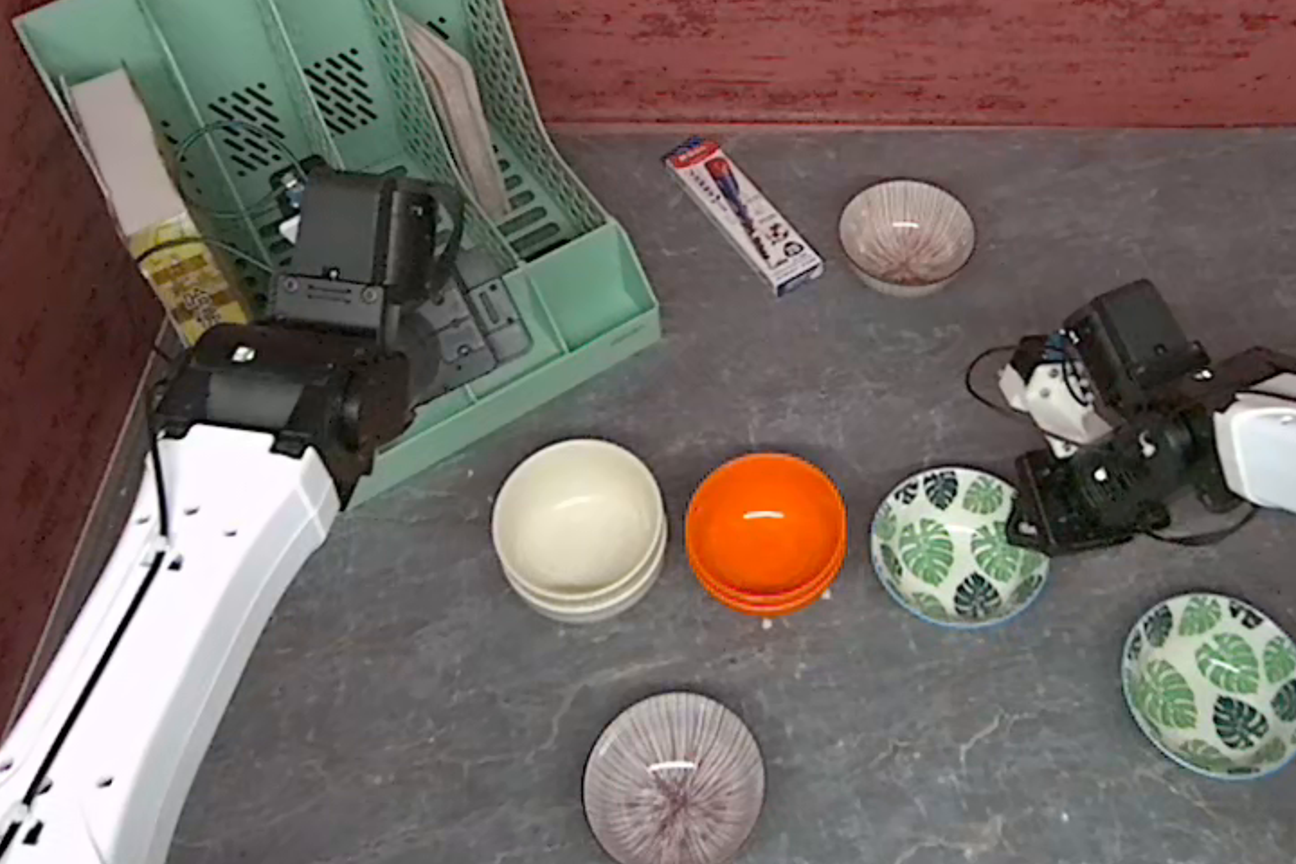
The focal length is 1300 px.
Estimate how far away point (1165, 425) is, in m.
0.708
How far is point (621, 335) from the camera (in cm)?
104.6
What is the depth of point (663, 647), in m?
0.916
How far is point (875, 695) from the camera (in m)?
0.897
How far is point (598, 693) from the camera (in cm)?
89.6
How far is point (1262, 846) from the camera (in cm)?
83.6
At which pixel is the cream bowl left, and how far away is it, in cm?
(582, 522), 92.7 cm
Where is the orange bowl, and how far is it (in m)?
(764, 535), 0.928 m
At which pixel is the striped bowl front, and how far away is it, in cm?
(674, 783), 84.3 cm
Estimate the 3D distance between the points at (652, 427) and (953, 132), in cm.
43.0
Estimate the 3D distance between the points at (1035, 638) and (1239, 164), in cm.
53.1
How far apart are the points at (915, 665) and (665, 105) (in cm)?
59.1
